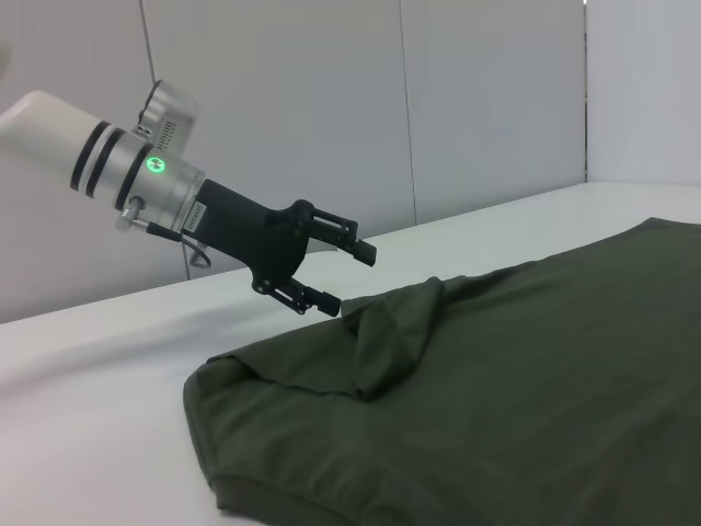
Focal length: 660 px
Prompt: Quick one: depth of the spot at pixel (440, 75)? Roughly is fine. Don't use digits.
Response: Forty-one inches

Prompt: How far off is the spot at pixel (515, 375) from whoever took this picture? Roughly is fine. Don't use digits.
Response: Eighteen inches

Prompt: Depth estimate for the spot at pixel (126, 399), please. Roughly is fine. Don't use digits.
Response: Twenty inches

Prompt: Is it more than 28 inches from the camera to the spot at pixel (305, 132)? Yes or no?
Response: Yes

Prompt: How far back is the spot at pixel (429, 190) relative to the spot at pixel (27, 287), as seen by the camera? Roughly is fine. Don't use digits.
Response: Twelve inches

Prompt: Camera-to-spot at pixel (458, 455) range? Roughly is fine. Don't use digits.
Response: Fourteen inches

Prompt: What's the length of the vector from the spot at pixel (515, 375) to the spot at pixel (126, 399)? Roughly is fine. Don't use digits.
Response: Eleven inches

